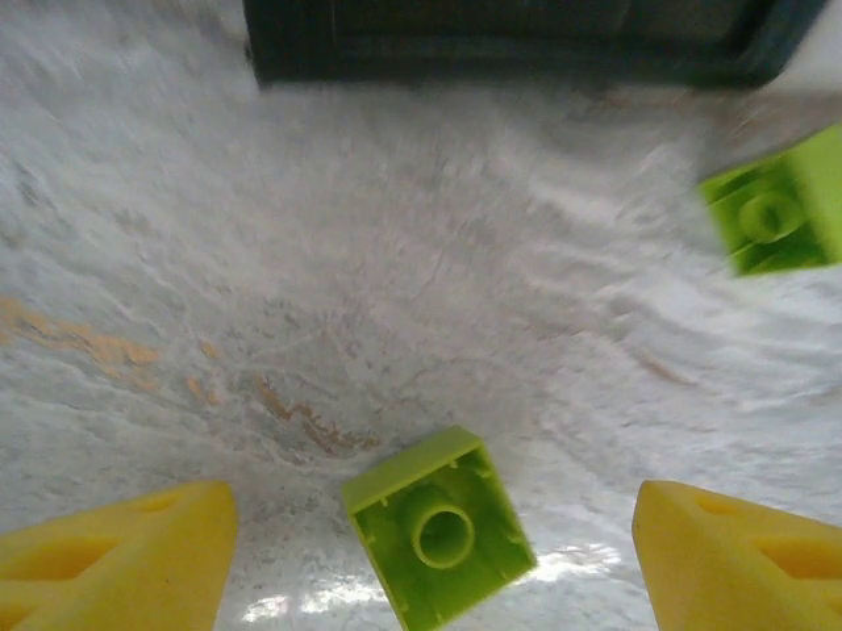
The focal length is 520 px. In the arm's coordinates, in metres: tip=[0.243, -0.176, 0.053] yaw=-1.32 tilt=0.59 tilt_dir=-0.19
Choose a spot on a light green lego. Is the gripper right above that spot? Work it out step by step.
Light green lego: at (441, 533)
Spot straight below the gripper: (409, 484)
Error right in the image ≈ 0.008 m
Error up in the image ≈ -0.012 m
Image right, in the arm's axes = (cos(yaw), sin(yaw)) = (cos(-1.32), sin(-1.32)) = (0.248, -0.969)
Image up, in the arm's axes = (-sin(yaw), cos(yaw)) = (0.969, 0.248)
Move = error right × image right + error up × image up = 0.008 × (0.248, -0.969) + (-0.012) × (0.969, 0.248) = (-0.010, -0.011) m
Target = tip + move = (0.243, -0.176) + (-0.010, -0.011) = (0.233, -0.187) m
Distance to move = √((-0.010)² + (-0.011)²) = 0.015 m
Lined up (within 0.02 m)? 0.015 < 0.02, so yes
